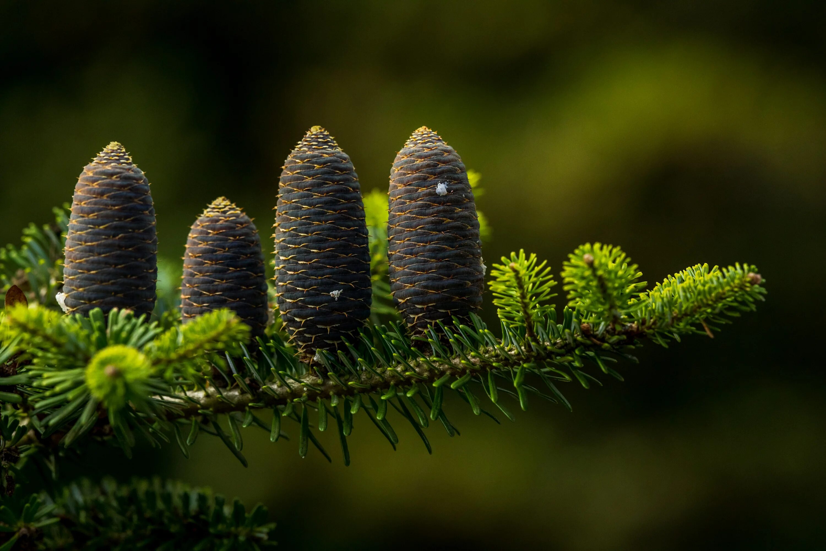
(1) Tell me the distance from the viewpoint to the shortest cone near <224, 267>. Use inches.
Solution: 10 inches
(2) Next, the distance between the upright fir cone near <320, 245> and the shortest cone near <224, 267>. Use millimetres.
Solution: 31 millimetres
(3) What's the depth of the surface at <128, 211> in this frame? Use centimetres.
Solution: 24 centimetres
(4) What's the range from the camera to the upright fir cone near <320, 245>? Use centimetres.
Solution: 24 centimetres
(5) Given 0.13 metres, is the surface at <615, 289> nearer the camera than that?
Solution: No
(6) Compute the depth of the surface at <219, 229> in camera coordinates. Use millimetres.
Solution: 251 millimetres
